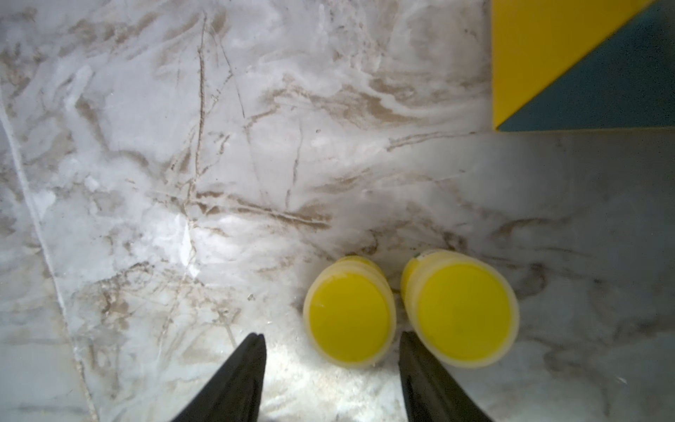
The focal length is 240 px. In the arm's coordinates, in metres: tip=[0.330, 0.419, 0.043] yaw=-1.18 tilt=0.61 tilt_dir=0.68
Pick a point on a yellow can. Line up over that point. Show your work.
Yellow can: pixel (460, 302)
Going straight down, the gripper lands at: (334, 344)
Offset right in the picture ≈ 0.045 m
Offset up in the picture ≈ 0.020 m
Picture right, in the arm's axes = (cos(yaw), sin(yaw)) = (cos(-1.18), sin(-1.18)) = (0.381, -0.925)
Picture up, in the arm's axes = (-sin(yaw), cos(yaw)) = (0.925, 0.381)
Move = offset right × picture right + offset up × picture up = 0.045 × (0.381, -0.925) + 0.020 × (0.925, 0.381) = (0.036, -0.034) m
New position = tip + move = (0.330, 0.419) + (0.036, -0.034) = (0.366, 0.385) m
Distance to move = √(0.036² + (-0.034)²) = 0.050 m
Lined up before moving (within 0.02 m)? 0.050 ≥ 0.02, so no
